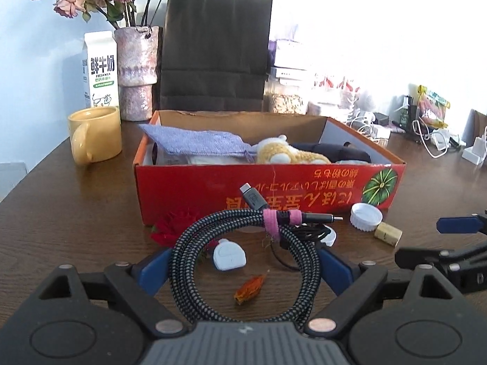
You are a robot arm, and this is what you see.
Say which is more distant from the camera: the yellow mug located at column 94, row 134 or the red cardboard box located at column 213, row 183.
The yellow mug.

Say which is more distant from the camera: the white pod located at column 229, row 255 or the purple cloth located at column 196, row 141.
The purple cloth.

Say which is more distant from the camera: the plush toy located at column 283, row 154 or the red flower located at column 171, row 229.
The plush toy.

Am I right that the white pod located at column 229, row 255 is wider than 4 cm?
No.

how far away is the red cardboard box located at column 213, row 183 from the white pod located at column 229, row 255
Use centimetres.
About 6.9 cm.

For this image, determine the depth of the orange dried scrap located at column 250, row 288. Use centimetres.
About 19.3 cm.

